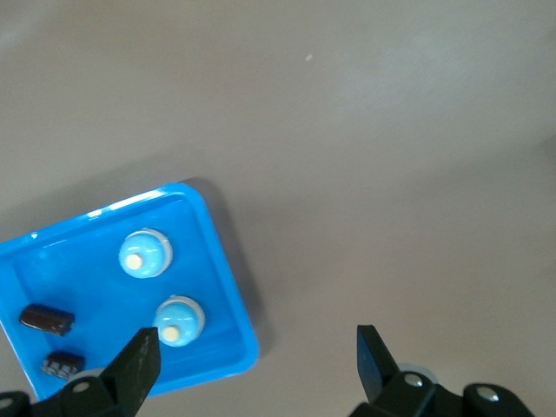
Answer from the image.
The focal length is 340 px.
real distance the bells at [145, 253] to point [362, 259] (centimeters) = 27.4
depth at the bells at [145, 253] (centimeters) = 41.7
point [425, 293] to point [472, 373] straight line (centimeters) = 13.4
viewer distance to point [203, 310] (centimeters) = 46.2
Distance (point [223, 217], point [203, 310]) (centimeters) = 13.5
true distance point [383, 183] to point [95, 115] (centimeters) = 37.6
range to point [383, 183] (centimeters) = 41.4
